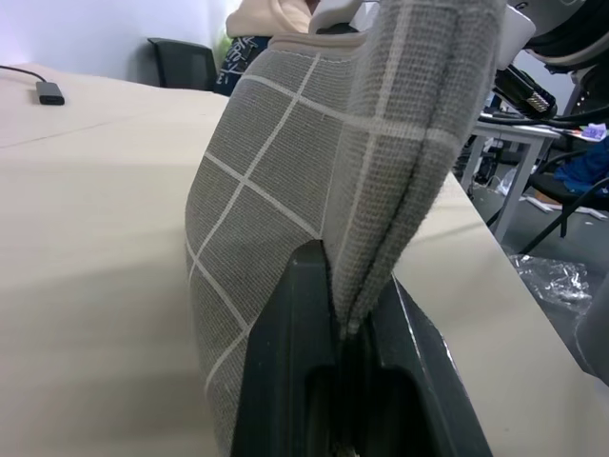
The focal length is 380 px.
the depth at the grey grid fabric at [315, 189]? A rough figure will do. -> The grey grid fabric at [315, 189] is at a depth of 11cm.
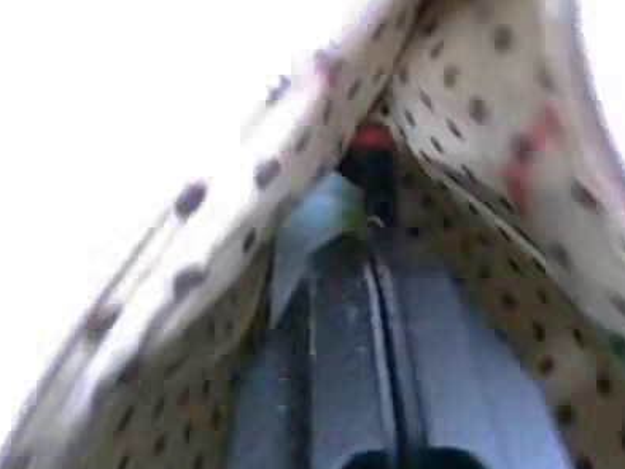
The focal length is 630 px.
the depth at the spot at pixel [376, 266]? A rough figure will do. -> The spot at pixel [376, 266] is at a depth of 7cm.
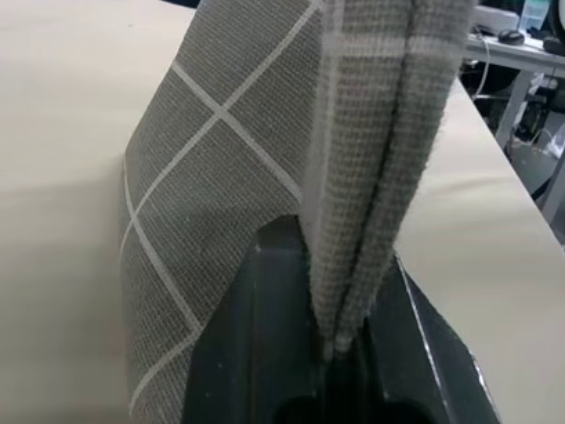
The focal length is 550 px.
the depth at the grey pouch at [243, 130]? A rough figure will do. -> The grey pouch at [243, 130] is at a depth of 13cm.
